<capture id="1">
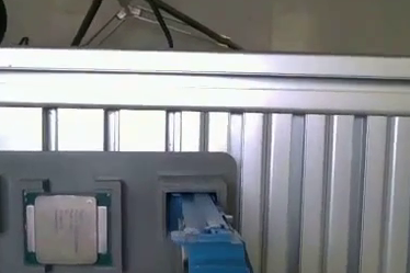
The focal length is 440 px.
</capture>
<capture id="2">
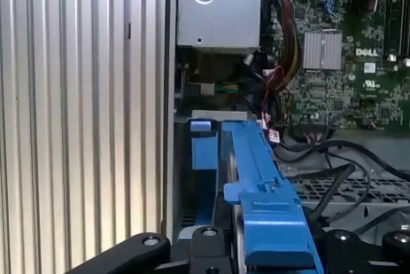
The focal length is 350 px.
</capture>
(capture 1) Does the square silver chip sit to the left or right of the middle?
Left
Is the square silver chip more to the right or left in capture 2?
Right
